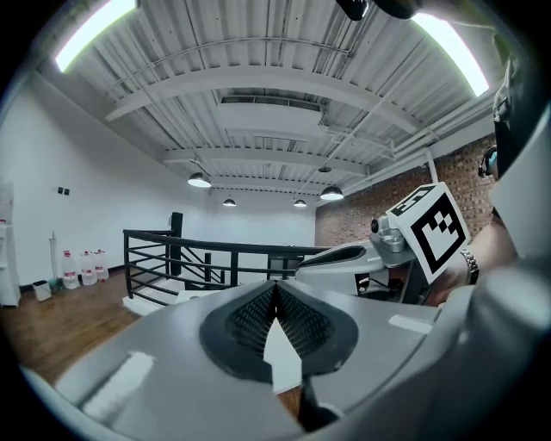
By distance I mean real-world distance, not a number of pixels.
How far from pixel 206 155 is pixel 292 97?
7.537ft

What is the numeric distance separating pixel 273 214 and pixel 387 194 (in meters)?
4.055

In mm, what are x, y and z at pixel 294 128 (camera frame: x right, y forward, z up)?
(303, 1781, 1385)

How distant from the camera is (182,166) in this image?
11.348ft

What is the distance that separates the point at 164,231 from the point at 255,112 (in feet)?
7.464

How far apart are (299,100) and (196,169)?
3.916m

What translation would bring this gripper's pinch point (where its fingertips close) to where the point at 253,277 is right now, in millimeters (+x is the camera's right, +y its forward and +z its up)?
(-1003, 5446, -2691)

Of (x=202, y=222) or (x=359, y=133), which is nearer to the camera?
(x=359, y=133)

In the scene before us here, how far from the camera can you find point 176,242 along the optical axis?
1068mm

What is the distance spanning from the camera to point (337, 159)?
3094 millimetres

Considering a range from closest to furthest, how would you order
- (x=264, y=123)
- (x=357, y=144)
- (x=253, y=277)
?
(x=264, y=123), (x=357, y=144), (x=253, y=277)

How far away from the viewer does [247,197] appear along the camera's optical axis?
5.387 m

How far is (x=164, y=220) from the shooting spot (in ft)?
9.726

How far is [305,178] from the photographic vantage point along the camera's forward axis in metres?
4.609

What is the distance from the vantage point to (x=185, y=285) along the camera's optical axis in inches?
88.08

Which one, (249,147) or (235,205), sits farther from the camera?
(235,205)

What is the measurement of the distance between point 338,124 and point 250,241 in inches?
188.27

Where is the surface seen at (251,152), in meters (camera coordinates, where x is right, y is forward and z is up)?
(-0.555, 2.852, 1.529)

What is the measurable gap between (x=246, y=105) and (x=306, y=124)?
0.895 metres

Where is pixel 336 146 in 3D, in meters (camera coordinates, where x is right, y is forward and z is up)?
(1.387, 2.594, 1.618)

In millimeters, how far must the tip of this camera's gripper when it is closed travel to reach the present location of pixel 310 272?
42

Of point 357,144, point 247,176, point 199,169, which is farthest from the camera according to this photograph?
point 247,176

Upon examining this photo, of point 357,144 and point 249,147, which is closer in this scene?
point 357,144

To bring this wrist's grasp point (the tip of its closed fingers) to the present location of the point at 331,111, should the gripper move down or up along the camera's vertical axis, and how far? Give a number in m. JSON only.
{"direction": "up", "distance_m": 1.749}

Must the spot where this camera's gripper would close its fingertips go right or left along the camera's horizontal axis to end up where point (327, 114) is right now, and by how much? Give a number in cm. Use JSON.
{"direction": "right", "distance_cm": 84.0}

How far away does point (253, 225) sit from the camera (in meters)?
5.299

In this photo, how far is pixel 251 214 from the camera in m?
5.332
